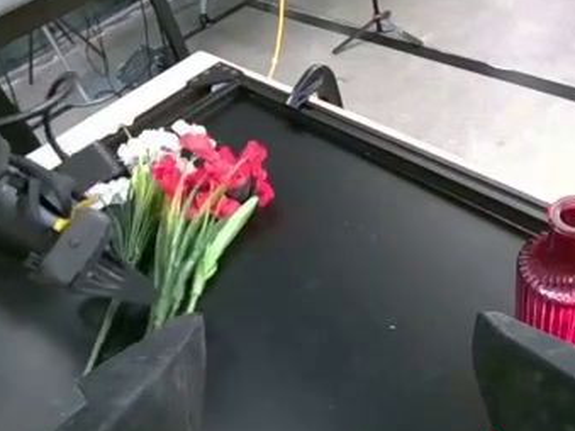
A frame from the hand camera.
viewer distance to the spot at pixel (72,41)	3.2 m
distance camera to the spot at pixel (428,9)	2.6 m
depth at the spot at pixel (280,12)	2.9 m
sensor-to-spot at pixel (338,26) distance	2.7 m
